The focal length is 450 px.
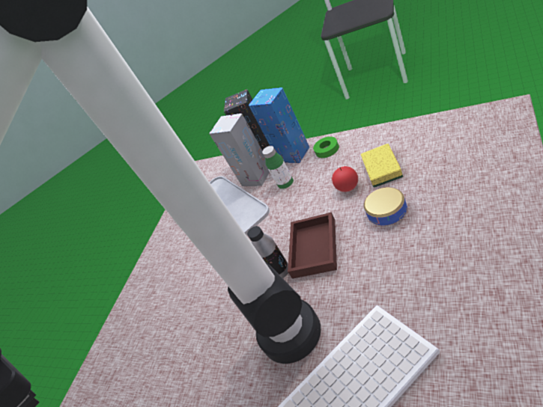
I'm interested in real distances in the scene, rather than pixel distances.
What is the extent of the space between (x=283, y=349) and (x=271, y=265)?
187mm

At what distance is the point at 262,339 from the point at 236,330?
10.1 cm

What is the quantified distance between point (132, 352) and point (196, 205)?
0.55m

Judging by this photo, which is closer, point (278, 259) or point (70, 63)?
point (70, 63)

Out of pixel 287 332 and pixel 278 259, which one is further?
pixel 278 259

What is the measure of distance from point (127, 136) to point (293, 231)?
21.81 inches

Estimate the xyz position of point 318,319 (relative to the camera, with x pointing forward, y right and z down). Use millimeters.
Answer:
(825, 87, 213)

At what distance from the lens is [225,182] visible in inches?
50.74

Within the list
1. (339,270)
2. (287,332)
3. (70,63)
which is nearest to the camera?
(70,63)

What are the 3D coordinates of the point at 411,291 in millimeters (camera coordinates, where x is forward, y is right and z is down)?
(798, 249, 156)

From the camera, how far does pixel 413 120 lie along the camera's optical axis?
44.77 inches

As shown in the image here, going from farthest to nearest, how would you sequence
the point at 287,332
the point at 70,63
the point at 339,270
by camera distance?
the point at 339,270, the point at 287,332, the point at 70,63

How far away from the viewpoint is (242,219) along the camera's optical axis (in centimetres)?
113.4

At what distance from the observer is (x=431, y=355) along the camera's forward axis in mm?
692

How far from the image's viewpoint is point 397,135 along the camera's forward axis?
3.675 feet

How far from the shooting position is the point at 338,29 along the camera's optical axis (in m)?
2.69

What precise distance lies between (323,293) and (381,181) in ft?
0.99

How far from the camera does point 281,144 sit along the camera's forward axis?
3.886 ft

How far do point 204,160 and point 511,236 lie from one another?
0.92 meters

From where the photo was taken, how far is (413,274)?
82.0 centimetres

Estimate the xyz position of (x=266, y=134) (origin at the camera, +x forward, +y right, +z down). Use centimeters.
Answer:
(118.3, -1.4, -18.4)

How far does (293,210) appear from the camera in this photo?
1082mm

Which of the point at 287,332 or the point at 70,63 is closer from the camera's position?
the point at 70,63
